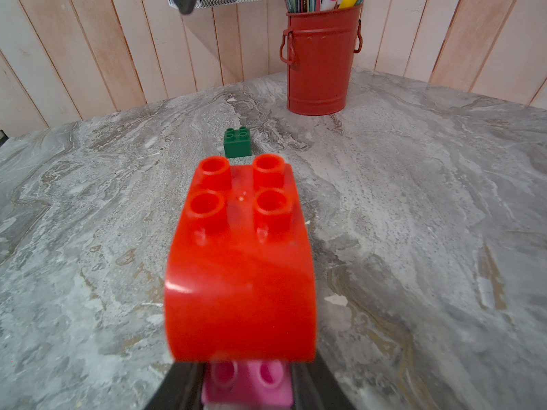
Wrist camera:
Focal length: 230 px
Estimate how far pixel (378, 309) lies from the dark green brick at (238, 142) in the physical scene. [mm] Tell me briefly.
The dark green brick at (238, 142) and pixel (378, 309) are 203 millimetres apart.
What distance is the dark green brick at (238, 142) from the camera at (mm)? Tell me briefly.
The z-distance from the camera to the dark green brick at (238, 142) is 264 millimetres.
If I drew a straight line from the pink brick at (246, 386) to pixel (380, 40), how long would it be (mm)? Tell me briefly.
The pink brick at (246, 386) and pixel (380, 40) are 605 millimetres apart.
